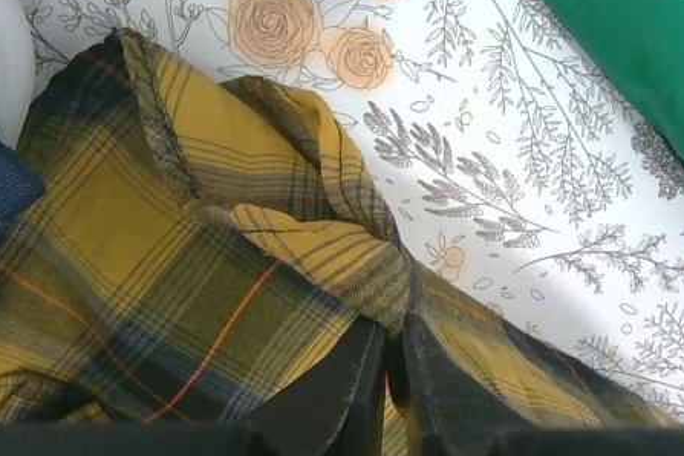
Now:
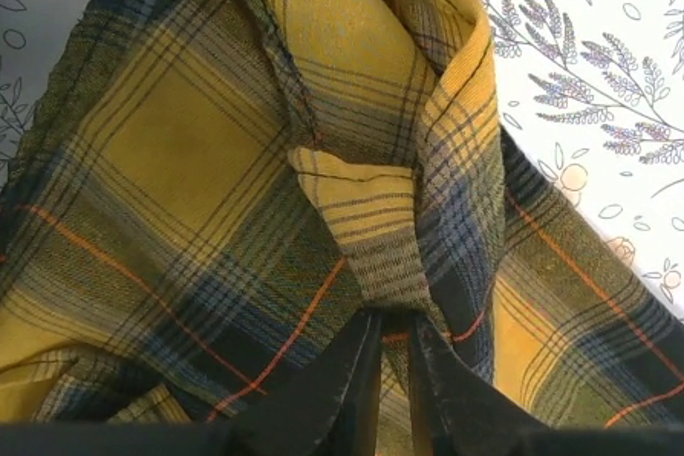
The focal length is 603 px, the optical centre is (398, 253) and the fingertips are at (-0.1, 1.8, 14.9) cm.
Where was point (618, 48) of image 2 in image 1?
[484, 162]
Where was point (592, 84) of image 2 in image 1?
[466, 188]
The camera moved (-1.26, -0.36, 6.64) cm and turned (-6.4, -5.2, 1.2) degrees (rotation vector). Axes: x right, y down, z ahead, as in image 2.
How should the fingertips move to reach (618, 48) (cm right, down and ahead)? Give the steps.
In image 1: (484, 162)
Lens distortion: small
Corrected for the turn = (484, 162) rotated by (6.4, 5.2, -1.2) degrees = (541, 87)
Disparity in x = 541 − 618 = -77 px
Pixels from centre = 541 − 398 = 143 px
Depth = (focal length × move right − pixels from centre × move ahead) ÷ disparity = (603 × (-1.26) − 143 × 6.64) ÷ (-77) = (-759.78 − 949.52) ÷ (-77) = -1709.3 ÷ (-77) = 22.2 cm
Right of the camera = (x − centre x) × depth ÷ focal length = (618 − 398) × 22.2 ÷ 603 = 8.1 cm
Down from the camera = (y − centre y) × depth ÷ focal length = (48 − 253) × 22.2 ÷ 603 = -7.5 cm
From the fingertips = (right, down, depth) − fingertips = (8.1, -7.5, 22.2) − (-0.1, 1.8, 14.9) = (8.2, -9.3, 7.3) cm
Would the fingertips close on that exact spot? no
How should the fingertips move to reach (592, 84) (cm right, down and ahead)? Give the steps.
In image 1: (466, 188)
Lens distortion: small
Corrected for the turn = (466, 188) rotated by (6.4, 5.2, -1.2) degrees = (522, 115)
Disparity in x = 522 − 592 = -70 px
Pixels from centre = 522 − 398 = 124 px
Depth = (focal length × move right − pixels from centre × move ahead) ÷ disparity = (603 × (-1.26) − 124 × 6.64) ÷ (-70) = (-759.78 − 823.36) ÷ (-70) = -1583.14 ÷ (-70) = 22.6 cm
Right of the camera = (x − centre x) × depth ÷ focal length = (592 − 398) × 22.6 ÷ 603 = 7.3 cm
Down from the camera = (y − centre y) × depth ÷ focal length = (84 − 253) × 22.6 ÷ 603 = -6.3 cm
From the fingertips = (right, down, depth) − fingertips = (7.3, -6.3, 22.6) − (-0.1, 1.8, 14.9) = (7.4, -8.1, 7.7) cm
Would the fingertips close on that exact spot? no
